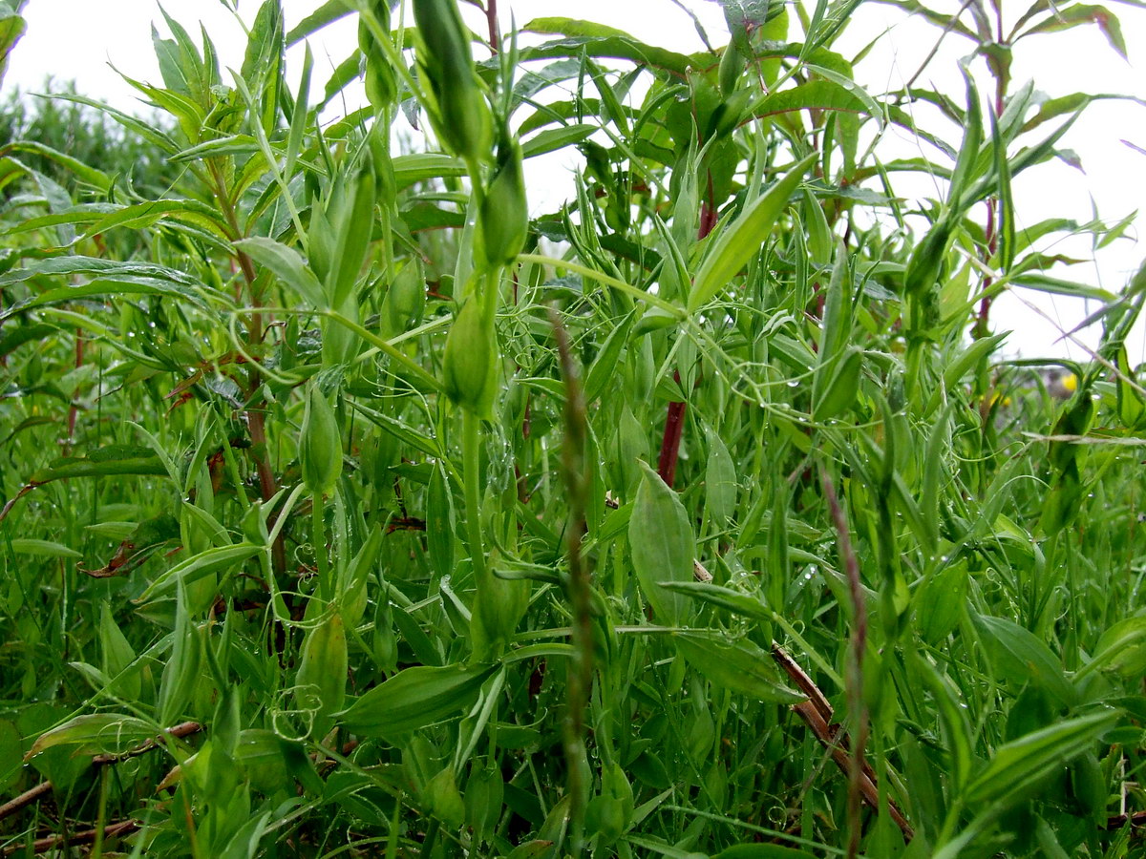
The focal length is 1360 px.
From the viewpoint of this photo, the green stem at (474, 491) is 32.4 cm away.
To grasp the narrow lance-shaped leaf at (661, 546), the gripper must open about 1.7 cm.
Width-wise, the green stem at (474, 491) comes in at 0.3 cm.
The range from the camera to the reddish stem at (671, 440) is 50.0 cm.
